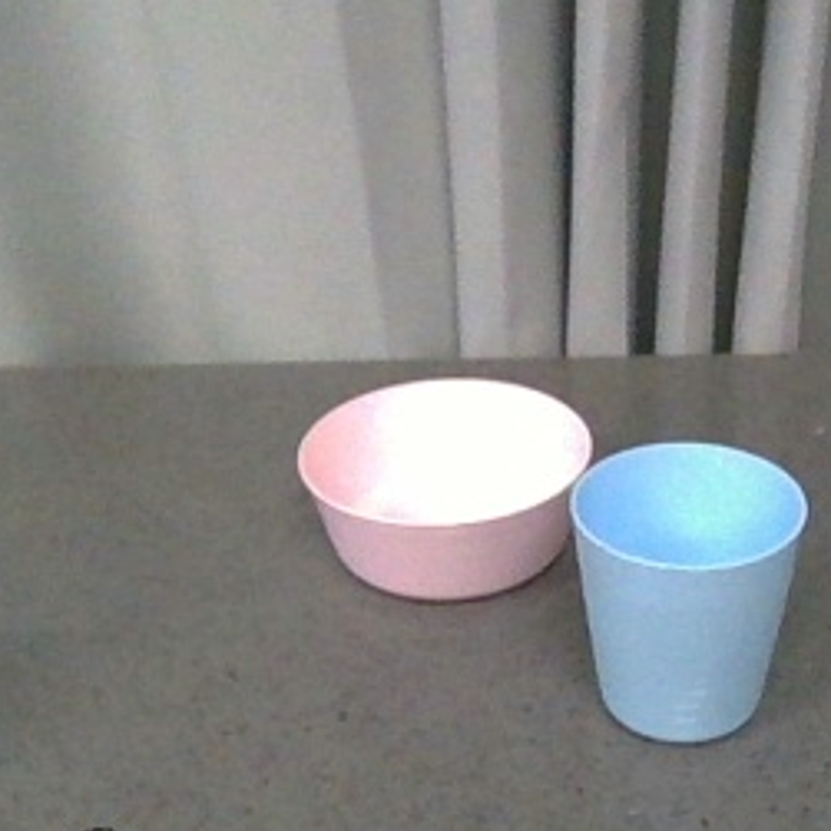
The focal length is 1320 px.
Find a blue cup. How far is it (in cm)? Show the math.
Location: (690, 531)
Opposite edges: (690, 445), (690, 739)
Size in pixels = 739 - 445 = 294 px
True size ≈ 10.3 cm
Depth = focal length × true size / size in pixels = 1320 × 10.3 / 294 = 46.2 cm
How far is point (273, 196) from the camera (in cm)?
67.3
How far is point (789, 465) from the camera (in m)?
0.617
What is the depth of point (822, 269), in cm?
70.8
